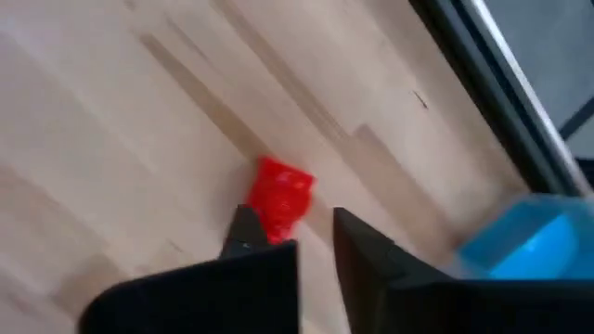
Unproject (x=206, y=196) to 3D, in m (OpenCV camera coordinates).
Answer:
(-0.057, 0.017, 0.179)

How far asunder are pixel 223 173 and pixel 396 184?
0.374ft

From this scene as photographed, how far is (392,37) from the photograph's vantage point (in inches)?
7.52

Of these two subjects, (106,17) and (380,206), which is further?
(380,206)

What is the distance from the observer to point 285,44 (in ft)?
0.585

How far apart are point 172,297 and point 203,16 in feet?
0.545

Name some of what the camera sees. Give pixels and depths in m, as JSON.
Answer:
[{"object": "small red block", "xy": [280, 200], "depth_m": 0.160}]

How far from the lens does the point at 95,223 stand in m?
0.167

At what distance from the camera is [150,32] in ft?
0.534

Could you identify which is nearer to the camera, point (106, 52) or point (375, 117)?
point (106, 52)

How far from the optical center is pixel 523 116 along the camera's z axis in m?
0.204

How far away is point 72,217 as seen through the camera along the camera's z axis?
0.540 feet

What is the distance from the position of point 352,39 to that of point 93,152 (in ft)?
0.537

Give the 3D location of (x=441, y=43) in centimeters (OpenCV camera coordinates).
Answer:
(9.1, -8.3, 19.7)

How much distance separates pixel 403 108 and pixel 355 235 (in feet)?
0.456

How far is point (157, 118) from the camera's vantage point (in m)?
0.168

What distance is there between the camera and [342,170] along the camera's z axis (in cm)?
19.5

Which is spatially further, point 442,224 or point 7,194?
point 442,224
